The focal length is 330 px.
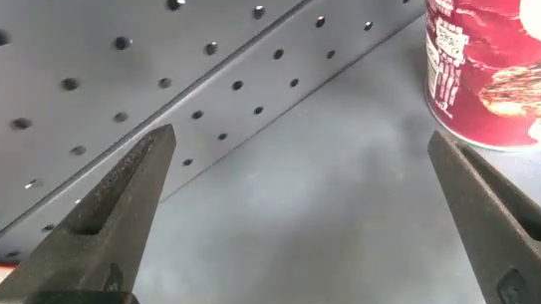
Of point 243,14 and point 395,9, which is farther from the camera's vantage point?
point 395,9

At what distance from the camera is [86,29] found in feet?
0.368

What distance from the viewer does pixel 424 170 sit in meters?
0.162

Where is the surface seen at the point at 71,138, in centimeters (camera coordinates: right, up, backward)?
(-8.5, 0.6, -14.0)

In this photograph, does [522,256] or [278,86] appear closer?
[522,256]

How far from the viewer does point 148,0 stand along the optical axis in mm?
115

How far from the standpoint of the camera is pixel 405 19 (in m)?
0.184

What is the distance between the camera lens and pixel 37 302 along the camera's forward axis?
62 millimetres

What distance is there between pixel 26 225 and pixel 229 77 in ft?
0.409

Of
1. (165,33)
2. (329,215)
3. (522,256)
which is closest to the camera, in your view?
(522,256)

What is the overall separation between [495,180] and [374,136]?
8.2 centimetres

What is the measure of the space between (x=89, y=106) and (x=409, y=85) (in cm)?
15.6

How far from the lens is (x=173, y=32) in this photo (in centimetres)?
12.7

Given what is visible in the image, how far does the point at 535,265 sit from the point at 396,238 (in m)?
0.082

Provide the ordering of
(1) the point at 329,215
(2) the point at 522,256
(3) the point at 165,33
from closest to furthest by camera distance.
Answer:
(2) the point at 522,256, (3) the point at 165,33, (1) the point at 329,215

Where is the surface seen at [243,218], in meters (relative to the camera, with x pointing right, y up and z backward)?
(-0.015, -0.037, -0.180)

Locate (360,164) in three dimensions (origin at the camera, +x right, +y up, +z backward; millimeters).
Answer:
(47, -7, -172)

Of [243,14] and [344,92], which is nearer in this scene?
[243,14]

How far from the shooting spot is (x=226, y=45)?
142 millimetres

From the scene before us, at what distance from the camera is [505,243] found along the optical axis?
83mm

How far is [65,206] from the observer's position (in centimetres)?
16.6

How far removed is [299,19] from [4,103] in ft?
0.394
